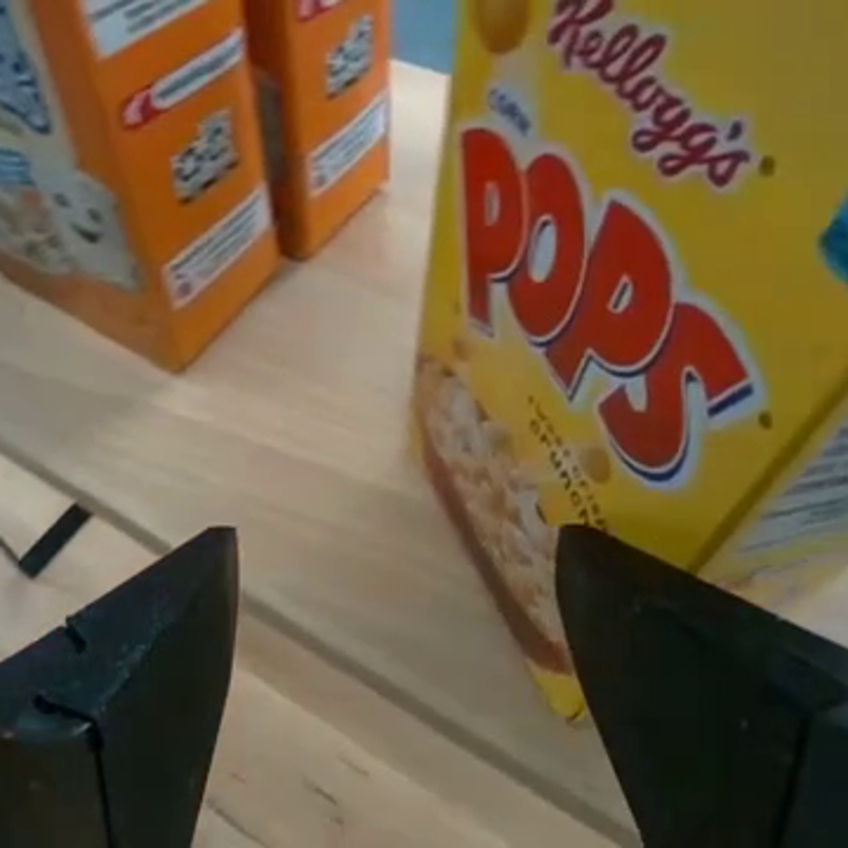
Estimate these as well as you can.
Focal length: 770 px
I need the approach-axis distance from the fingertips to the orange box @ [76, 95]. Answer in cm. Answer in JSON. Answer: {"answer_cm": 5.1}
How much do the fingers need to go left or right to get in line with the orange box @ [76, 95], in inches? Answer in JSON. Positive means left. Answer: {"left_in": 2.2}
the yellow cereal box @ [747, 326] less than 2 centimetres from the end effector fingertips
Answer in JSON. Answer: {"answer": false}
